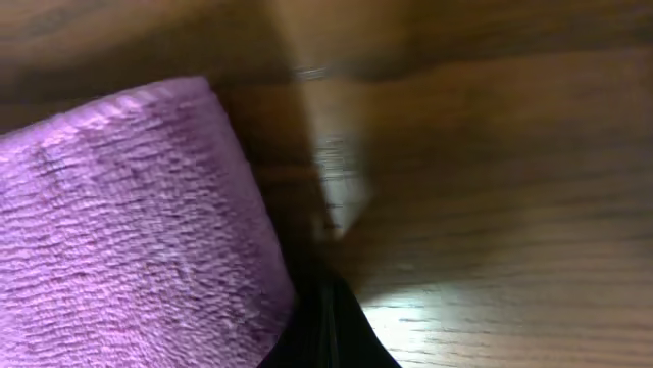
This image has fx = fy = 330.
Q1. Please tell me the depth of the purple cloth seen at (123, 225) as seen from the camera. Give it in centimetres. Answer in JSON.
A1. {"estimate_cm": 8.2}

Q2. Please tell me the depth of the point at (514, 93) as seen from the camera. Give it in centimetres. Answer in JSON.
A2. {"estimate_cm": 6.7}

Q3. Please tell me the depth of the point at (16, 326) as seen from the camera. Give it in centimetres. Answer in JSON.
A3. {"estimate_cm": 9.6}

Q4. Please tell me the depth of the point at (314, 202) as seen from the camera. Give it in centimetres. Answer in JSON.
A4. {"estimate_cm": 8.8}

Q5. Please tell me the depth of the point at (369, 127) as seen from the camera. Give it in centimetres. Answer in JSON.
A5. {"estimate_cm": 7.7}

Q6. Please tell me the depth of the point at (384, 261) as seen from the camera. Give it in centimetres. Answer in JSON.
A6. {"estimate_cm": 8.9}

